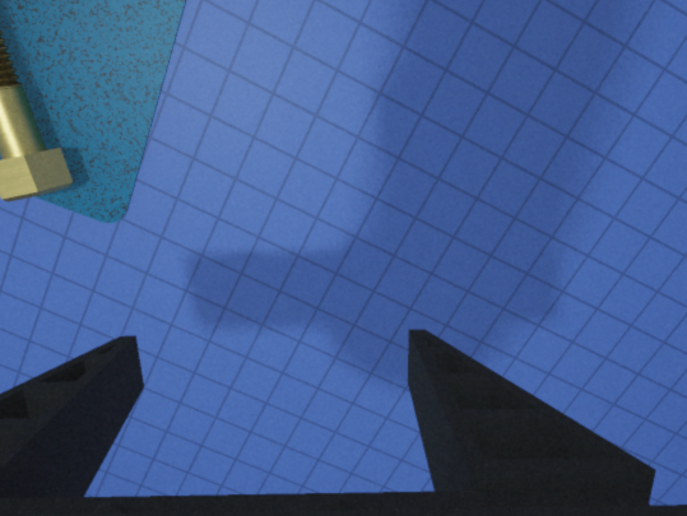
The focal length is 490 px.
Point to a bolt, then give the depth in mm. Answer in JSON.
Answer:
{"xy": [1, 97], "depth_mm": 214}

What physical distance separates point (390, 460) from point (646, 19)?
277 mm

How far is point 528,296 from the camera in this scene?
28.0 cm

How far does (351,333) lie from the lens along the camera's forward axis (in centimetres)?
28.5

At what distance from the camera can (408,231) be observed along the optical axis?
0.266 meters

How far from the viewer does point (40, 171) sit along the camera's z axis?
0.222m

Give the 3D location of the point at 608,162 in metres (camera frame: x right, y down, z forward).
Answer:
(0.136, -0.049, 0.258)

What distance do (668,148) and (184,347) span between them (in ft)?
0.923

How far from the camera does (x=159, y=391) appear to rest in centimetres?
29.4

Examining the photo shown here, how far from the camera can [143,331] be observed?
281 mm

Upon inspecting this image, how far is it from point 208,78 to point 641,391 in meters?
0.304

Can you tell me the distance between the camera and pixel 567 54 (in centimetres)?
24.0

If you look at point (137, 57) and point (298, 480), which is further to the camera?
point (298, 480)

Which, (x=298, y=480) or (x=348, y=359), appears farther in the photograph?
(x=298, y=480)

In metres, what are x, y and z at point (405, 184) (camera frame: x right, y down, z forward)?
(0.032, -0.038, 0.258)

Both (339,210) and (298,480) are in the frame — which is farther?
(298,480)

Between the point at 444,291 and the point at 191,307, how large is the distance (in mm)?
143

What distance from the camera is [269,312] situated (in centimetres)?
27.9
